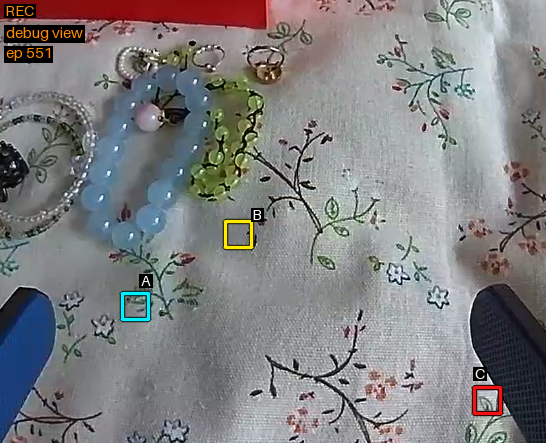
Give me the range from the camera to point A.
17.9 cm
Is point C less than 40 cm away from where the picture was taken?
yes
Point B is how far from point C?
11.4 cm
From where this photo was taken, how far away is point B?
19.1 cm
